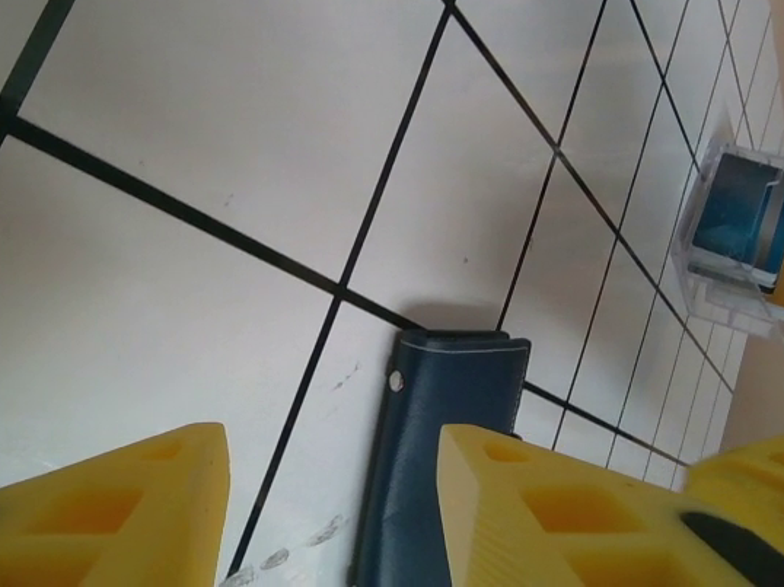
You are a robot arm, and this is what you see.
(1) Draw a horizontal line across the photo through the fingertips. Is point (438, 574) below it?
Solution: yes
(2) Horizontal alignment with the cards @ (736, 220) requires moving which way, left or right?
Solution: right
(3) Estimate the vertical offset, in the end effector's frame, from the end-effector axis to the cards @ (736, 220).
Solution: down by 95 mm
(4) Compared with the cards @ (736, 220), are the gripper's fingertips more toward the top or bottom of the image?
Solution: bottom
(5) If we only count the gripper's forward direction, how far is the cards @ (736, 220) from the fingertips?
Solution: 303 mm
